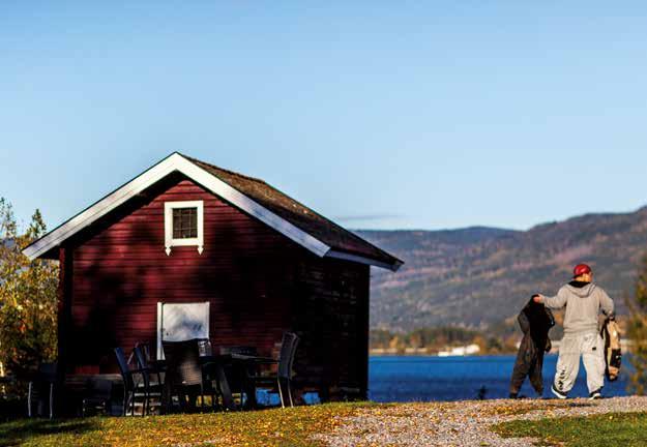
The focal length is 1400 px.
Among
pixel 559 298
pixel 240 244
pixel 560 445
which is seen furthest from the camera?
pixel 240 244

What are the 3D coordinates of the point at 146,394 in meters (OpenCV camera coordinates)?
(-3.32, 3.21, 26.22)

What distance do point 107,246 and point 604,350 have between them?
1340 centimetres

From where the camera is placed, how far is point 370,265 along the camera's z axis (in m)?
35.0

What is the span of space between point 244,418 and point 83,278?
10.6 m

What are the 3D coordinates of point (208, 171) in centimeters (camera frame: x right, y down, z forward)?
(-259, -118, 3156)

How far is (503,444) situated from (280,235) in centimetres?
1319

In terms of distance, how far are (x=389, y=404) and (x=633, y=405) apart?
4.46m

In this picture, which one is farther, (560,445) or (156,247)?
(156,247)

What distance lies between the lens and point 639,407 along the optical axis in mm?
21891

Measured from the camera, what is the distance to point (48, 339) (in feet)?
133

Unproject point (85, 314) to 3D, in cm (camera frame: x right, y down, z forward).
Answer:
(-553, 211, 3253)

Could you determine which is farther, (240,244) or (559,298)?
(240,244)

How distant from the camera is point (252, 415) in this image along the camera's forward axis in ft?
77.5

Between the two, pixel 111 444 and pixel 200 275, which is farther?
pixel 200 275

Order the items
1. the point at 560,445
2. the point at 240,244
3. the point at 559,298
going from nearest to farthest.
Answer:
the point at 560,445 → the point at 559,298 → the point at 240,244

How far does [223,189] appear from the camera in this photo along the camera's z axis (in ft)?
102

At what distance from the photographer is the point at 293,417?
22.7 metres

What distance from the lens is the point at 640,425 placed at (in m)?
19.8

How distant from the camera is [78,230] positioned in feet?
105

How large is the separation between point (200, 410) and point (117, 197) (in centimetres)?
671

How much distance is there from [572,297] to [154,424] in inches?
282

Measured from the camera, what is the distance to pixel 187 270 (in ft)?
104
